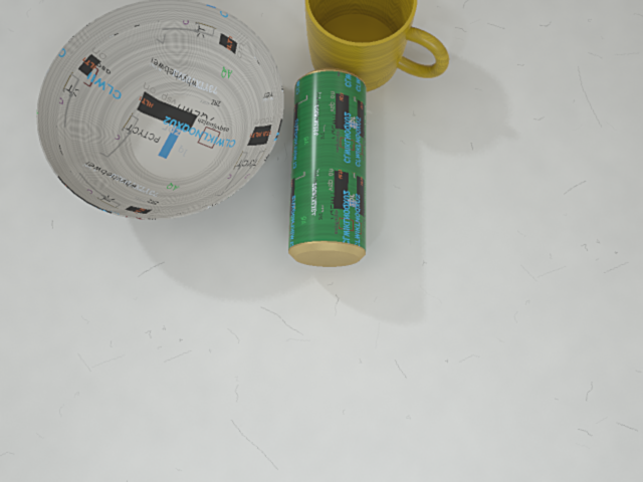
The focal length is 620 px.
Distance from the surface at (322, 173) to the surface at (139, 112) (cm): 16.5 cm
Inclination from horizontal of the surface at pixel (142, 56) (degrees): 42°
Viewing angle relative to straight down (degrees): 16°
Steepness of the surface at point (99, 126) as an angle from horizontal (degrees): 39°
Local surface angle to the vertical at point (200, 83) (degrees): 53°
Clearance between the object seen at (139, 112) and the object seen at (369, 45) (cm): 3.3 cm
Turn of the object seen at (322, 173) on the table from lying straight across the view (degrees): 89°
